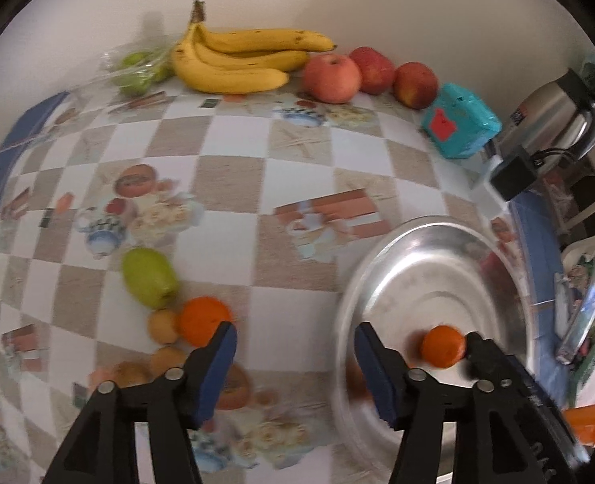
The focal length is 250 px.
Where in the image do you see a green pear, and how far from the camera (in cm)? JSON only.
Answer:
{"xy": [150, 277], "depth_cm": 14.0}

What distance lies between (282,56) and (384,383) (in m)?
0.36

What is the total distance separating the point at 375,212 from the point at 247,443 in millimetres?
220

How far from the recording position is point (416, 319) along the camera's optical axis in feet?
0.61

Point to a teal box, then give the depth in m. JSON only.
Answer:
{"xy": [459, 120], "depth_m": 0.228}

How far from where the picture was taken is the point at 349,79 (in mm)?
242

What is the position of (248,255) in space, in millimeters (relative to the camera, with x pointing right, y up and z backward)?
(-38, -11, -189)

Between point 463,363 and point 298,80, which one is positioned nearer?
point 463,363

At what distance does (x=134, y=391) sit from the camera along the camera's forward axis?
0.06m

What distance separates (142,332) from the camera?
0.15 m

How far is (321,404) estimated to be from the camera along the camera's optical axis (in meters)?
0.15

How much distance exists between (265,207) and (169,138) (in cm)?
14.1

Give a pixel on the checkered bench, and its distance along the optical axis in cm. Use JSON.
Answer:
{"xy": [225, 187], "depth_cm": 21.0}

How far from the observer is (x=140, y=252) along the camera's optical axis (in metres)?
0.15

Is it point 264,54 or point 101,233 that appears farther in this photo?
point 264,54

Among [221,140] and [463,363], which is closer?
[463,363]

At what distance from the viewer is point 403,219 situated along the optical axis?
0.22 m

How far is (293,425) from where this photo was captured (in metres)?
0.14

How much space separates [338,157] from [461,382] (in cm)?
25.5

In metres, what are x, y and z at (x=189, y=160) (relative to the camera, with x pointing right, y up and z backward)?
(-0.105, 0.082, -0.216)
